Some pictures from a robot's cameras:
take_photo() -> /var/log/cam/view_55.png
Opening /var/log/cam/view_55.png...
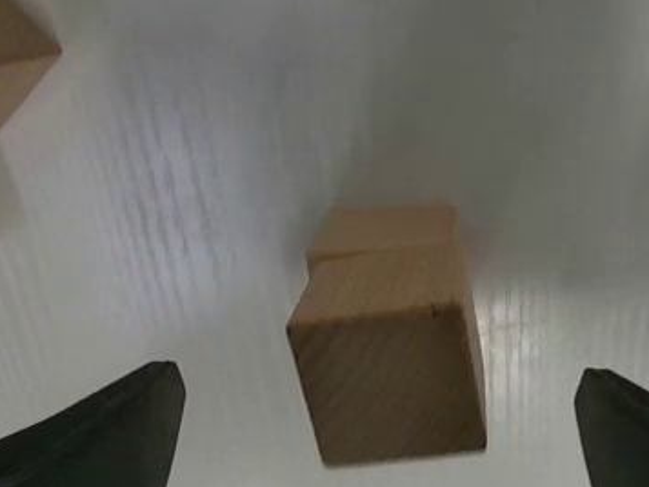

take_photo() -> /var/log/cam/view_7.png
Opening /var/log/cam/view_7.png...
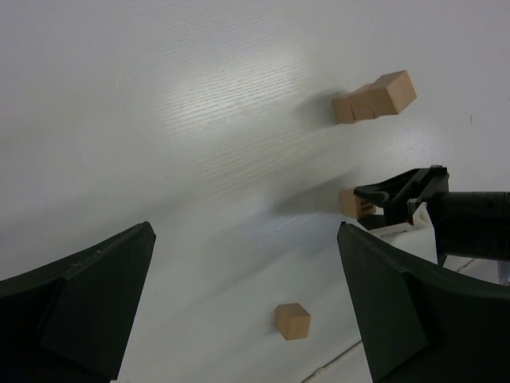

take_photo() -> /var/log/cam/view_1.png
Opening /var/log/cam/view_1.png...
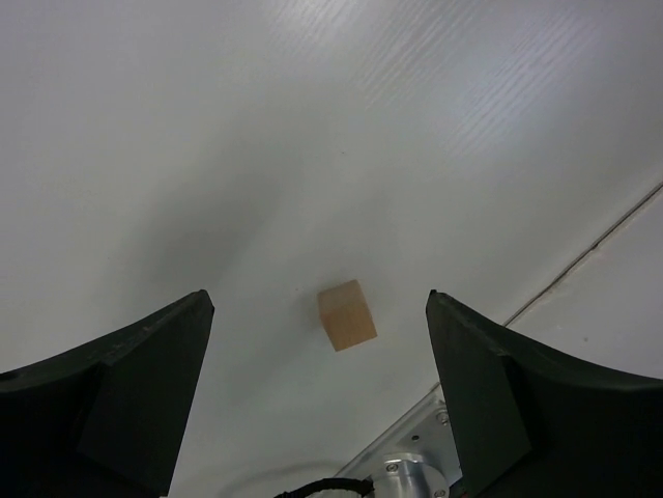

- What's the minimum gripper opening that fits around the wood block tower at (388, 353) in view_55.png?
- Probably around 3.0 centimeters.
